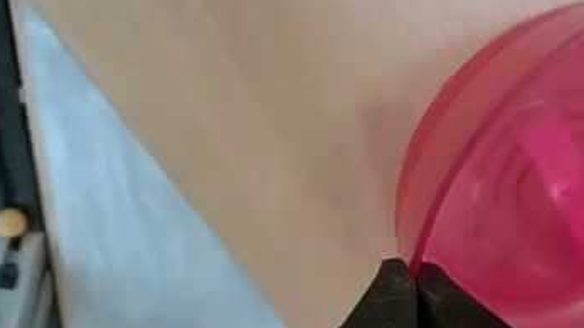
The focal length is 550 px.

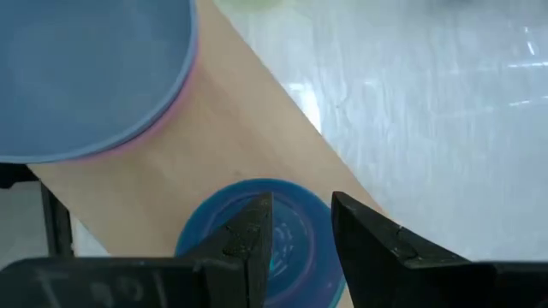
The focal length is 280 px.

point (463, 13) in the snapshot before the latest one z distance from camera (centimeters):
16
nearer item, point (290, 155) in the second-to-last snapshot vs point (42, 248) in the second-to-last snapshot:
point (290, 155) in the second-to-last snapshot
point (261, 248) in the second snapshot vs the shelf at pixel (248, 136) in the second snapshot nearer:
point (261, 248) in the second snapshot
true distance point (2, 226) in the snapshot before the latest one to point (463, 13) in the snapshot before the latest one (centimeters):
19
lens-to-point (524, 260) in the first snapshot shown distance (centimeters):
15
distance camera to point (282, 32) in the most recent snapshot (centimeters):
29
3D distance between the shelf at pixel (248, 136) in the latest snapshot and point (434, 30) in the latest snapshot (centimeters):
26
